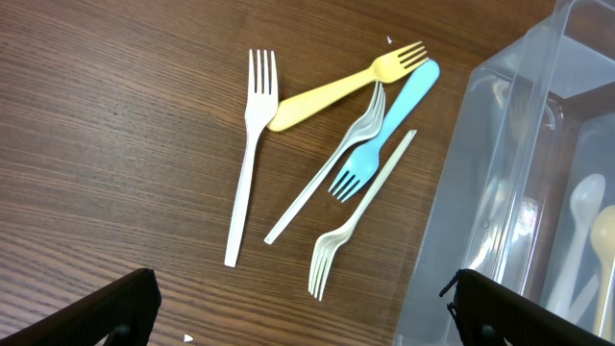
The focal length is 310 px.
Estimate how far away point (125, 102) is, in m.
0.239
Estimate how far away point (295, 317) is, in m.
0.249
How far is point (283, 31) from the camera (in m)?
0.270
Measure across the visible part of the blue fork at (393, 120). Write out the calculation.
Actual size: about 15.5 cm
Edges: (338, 198), (435, 62)
Size in the image = sqrt((435 - 338)^2 + (198 - 62)^2) = 167 px
